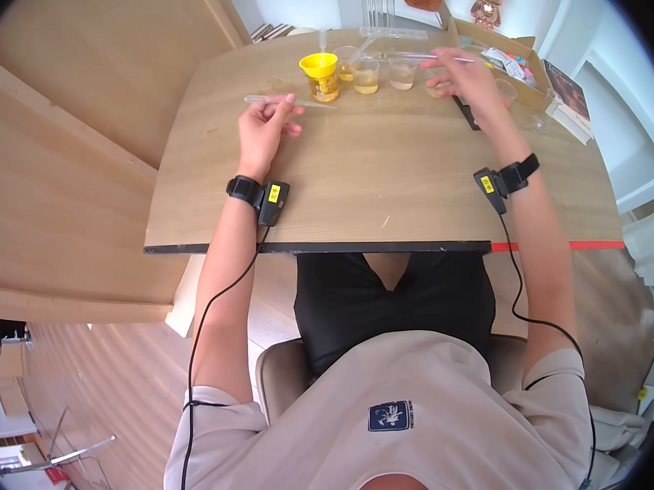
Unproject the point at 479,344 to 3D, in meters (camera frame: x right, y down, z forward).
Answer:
(0.359, 0.226, 0.477)

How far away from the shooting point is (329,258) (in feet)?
1.972

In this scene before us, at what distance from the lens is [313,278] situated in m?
0.600

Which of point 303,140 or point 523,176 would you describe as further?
point 303,140

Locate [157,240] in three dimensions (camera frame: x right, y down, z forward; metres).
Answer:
(-0.338, -0.011, 0.424)

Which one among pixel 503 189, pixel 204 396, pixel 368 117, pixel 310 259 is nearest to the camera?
pixel 204 396

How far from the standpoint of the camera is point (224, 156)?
44.2 centimetres

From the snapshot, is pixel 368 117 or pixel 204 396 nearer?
pixel 204 396

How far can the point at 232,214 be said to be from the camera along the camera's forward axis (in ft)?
1.135

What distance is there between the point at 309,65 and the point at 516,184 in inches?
14.82

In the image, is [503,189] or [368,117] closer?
[503,189]

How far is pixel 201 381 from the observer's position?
0.251 metres

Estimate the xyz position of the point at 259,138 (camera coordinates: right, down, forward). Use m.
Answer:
(-0.099, -0.160, 0.345)

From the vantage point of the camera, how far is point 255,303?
43.72 inches

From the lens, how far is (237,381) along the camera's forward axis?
0.281m

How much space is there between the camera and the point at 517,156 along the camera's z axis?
0.813 ft

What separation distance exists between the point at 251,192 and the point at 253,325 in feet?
2.920

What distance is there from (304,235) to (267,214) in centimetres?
6.5

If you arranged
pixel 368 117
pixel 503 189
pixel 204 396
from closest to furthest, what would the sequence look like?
1. pixel 204 396
2. pixel 503 189
3. pixel 368 117

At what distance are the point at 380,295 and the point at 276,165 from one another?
0.356 metres

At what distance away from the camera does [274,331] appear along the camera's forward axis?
1.098 meters

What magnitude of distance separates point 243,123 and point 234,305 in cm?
27.4

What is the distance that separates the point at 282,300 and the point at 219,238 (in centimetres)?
84.7
